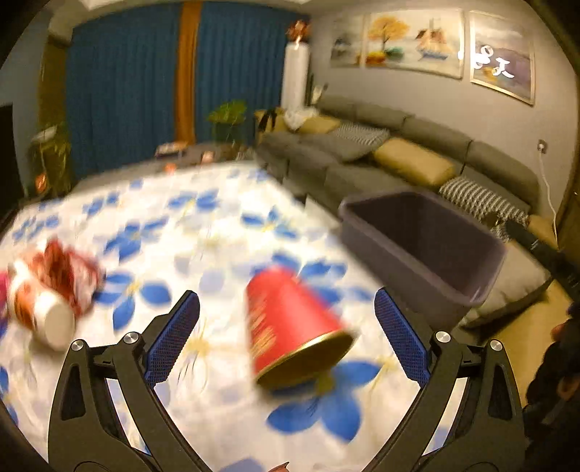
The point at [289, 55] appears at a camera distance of 242 cm.
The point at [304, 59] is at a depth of 244 cm.
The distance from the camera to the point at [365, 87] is 203 cm.
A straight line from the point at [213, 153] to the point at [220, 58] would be 220 cm long.
